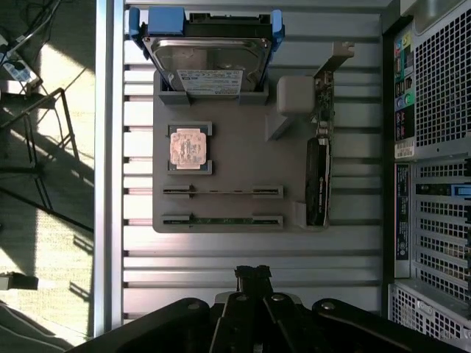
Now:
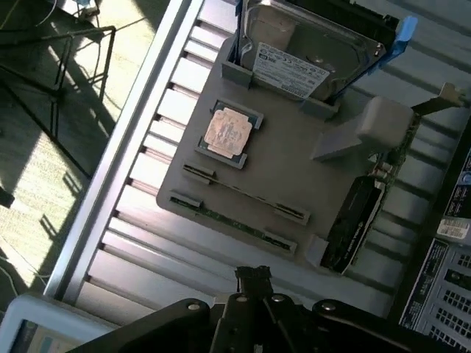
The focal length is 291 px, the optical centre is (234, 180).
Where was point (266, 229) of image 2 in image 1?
[253, 214]
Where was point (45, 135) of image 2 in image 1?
[41, 211]
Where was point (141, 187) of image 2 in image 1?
[137, 222]
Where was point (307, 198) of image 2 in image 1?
[277, 174]
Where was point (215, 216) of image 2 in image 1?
[207, 221]
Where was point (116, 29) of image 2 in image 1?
[64, 90]
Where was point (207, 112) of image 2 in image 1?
[164, 139]
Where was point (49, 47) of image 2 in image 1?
[11, 131]
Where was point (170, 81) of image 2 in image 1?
[124, 125]
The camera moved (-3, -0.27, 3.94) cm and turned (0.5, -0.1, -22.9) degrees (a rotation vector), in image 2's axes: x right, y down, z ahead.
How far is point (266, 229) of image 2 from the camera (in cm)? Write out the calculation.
Same point in image 1: (253, 214)
Lens distortion: small
Without the rotation = (253, 214) rotated by (-0.5, 0.1, 22.9) degrees = (238, 221)
Parallax in x = 238 − 266 = -28 px
Pixels from centre = 238 − 234 = 4 px
Depth = (focal length × move right − pixels from centre × move ahead) / parallax = (291 × (-3) − 4 × 3.94) / (-28) = (-873 − 15.76) / (-28) = -888.76 / (-28) = 31.7 cm
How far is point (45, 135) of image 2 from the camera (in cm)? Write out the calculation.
Same point in image 1: (41, 211)
Lens distortion: small
Without the rotation = (41, 211) rotated by (-0.5, 0.1, 22.9) degrees = (44, 136)
Parallax in x = 44 − 45 = -1 px, too small to triangulate
Estimated depth ≈ 115.1 cm
